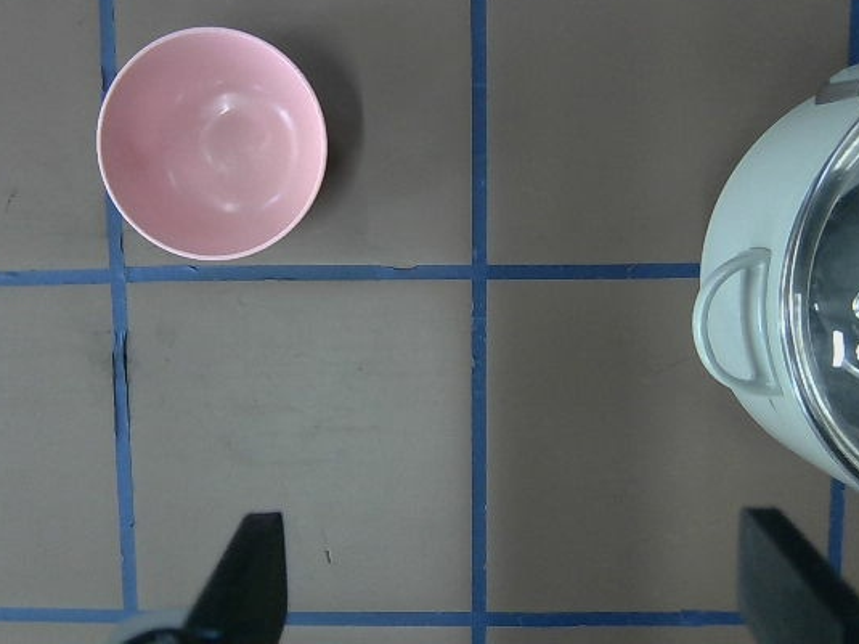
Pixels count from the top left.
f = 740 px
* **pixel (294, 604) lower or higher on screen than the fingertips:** Lower.
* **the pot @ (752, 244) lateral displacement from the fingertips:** Right 145 millimetres.
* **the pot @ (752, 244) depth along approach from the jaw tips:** 232 millimetres.
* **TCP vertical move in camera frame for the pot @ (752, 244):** Up.
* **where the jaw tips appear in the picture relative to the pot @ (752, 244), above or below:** Below.
